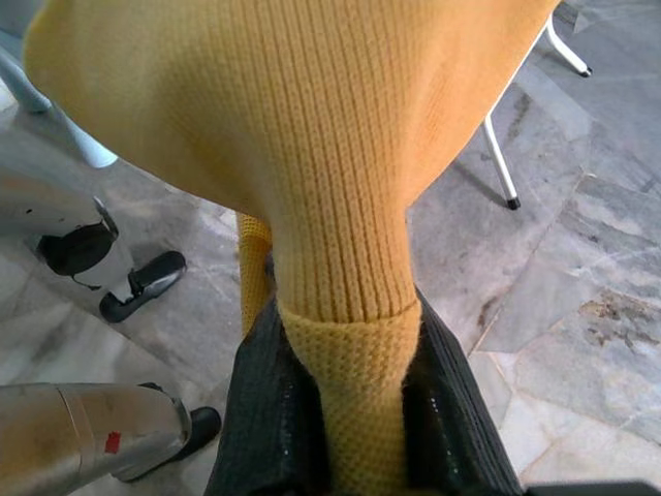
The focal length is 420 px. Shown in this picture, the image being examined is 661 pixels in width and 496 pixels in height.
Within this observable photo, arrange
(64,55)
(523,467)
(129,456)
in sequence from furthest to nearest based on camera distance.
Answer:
1. (523,467)
2. (129,456)
3. (64,55)

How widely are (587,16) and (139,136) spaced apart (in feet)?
5.40

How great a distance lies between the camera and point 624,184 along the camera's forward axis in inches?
42.94

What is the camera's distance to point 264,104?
58mm

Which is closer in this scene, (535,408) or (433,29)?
(433,29)

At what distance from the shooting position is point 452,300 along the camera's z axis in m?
0.93

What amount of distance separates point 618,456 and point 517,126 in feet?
2.62

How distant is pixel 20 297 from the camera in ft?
2.80

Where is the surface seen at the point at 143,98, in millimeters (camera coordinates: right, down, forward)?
(-33, -25, 73)

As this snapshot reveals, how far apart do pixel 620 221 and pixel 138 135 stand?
4.059 feet

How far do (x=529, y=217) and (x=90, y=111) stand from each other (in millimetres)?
1083

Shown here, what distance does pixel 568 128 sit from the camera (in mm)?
1137

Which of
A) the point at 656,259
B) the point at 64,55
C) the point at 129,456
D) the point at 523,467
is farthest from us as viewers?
the point at 656,259

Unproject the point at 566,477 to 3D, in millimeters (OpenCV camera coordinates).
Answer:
(468, 465, 825)

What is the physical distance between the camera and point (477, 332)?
2.996ft

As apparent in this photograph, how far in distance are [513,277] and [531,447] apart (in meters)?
0.36

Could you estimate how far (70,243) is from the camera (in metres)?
0.52

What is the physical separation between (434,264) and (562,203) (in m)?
0.39

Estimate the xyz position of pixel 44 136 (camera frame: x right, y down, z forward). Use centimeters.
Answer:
(-66.8, -24.9, 97.5)

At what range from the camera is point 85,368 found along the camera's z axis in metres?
0.81

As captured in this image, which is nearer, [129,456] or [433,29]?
[433,29]

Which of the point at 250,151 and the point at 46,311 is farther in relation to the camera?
the point at 46,311

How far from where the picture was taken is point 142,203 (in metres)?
0.94
